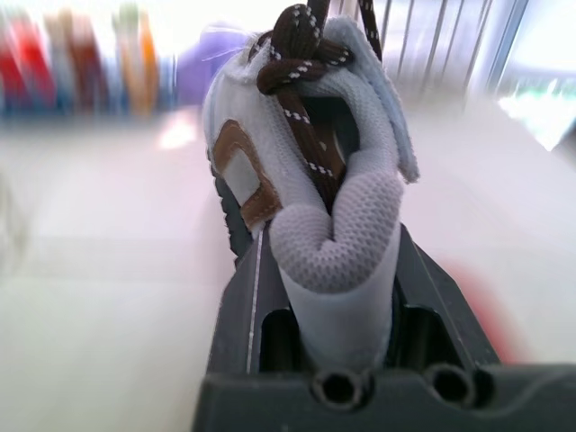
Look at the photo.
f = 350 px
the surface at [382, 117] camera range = 76 millimetres
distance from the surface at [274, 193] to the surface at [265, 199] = 15 millimetres
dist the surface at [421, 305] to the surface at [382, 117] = 40 millimetres
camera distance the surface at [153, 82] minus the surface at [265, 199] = 317 millimetres
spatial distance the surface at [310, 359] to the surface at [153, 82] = 421 millimetres
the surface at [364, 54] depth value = 77 millimetres
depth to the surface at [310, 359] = 67 millimetres
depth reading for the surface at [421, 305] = 63 millimetres
